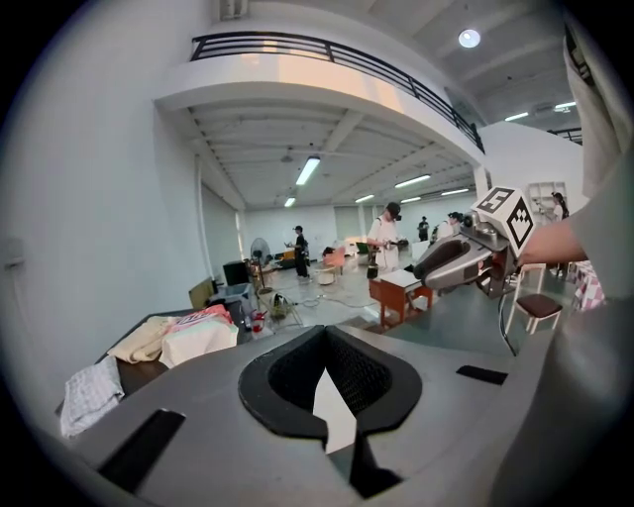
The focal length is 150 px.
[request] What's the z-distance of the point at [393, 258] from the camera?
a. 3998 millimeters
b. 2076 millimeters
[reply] b.
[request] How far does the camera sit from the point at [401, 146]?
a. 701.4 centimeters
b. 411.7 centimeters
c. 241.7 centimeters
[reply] c.
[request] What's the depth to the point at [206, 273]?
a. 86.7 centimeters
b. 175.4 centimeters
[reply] b.
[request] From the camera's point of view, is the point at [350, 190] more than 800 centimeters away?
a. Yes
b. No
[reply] b.
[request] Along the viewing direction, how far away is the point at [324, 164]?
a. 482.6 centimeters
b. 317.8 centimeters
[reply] b.
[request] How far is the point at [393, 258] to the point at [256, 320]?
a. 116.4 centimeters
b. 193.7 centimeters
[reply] b.
